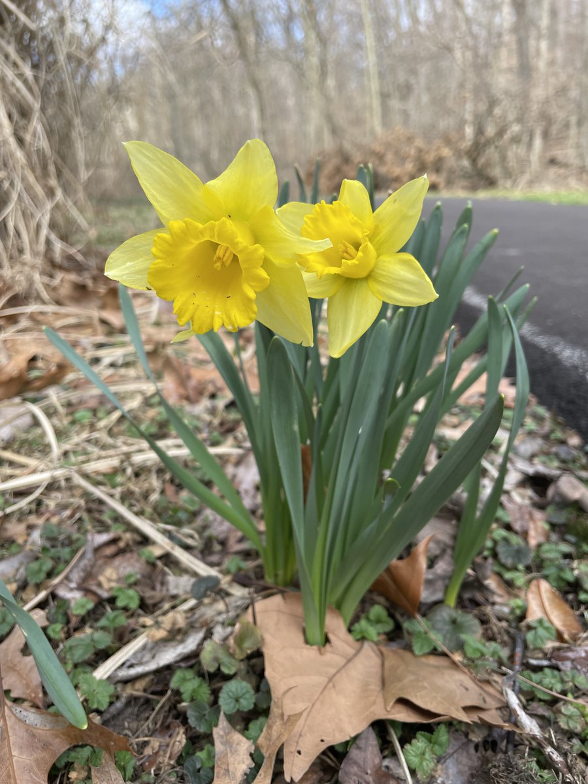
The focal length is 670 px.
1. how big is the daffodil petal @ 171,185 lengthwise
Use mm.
45 millimeters
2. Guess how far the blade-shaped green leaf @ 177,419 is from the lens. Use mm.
375 millimeters
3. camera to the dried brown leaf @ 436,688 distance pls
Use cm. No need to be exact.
32 centimeters
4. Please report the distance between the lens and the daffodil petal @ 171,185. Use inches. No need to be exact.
10 inches
